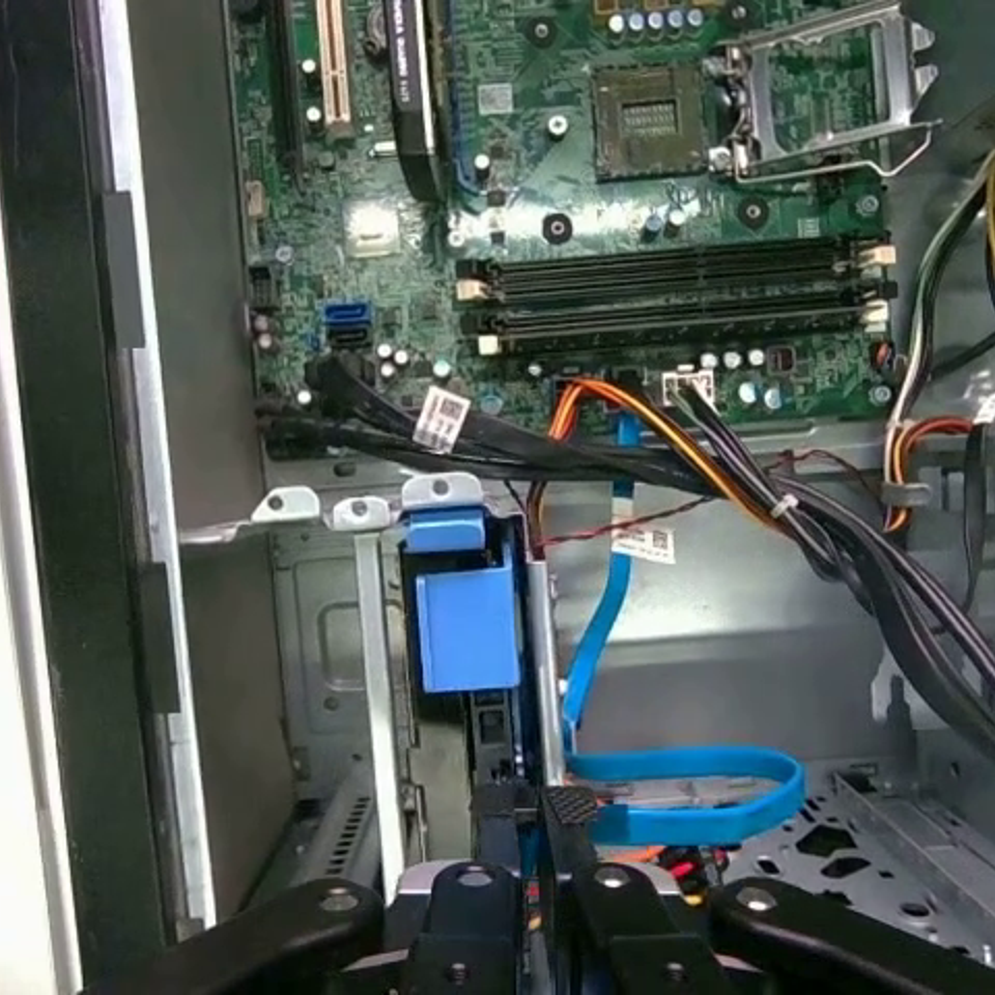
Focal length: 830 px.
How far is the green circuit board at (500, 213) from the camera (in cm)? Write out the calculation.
Actual size ≈ 24.6 cm
Opposite edges: (245, 213), (886, 213)
Size in the image = 886 - 245 = 641 px
Distance = focal length · actual size / size in the image = 830 · 24.6 / 641 = 31.9 cm
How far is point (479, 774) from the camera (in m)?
0.187
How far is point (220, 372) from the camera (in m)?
0.274
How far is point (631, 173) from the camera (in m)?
0.313
